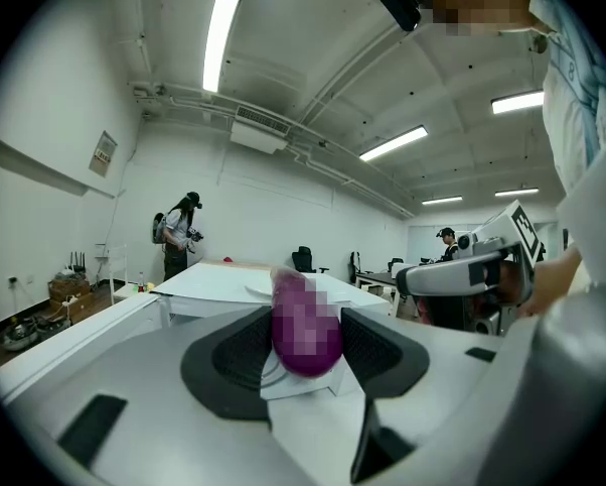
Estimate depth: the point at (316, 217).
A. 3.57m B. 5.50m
A.

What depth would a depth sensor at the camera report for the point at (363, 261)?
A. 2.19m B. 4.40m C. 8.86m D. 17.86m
B.

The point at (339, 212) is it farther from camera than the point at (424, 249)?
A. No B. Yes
A.

